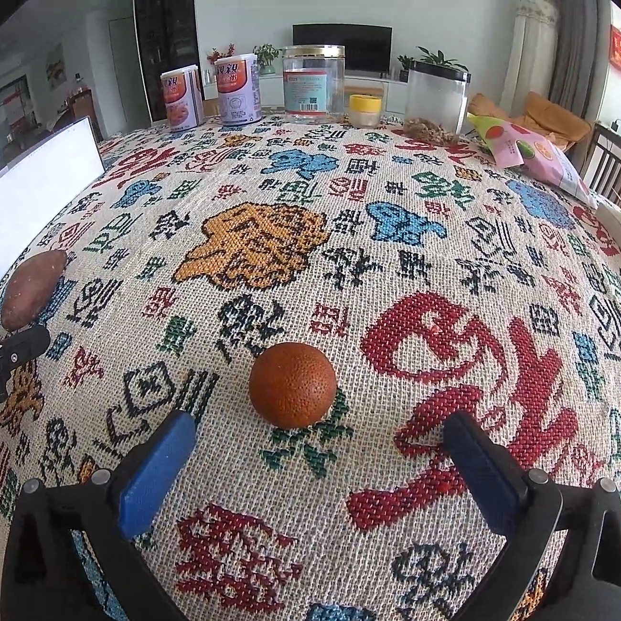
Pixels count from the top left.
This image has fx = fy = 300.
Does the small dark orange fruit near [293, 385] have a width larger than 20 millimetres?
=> Yep.
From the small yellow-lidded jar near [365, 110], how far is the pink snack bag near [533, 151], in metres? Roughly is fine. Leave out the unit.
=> 0.23
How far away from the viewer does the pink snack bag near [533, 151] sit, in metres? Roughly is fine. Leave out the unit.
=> 0.24
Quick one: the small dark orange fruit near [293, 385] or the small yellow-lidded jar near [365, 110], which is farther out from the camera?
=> small yellow-lidded jar
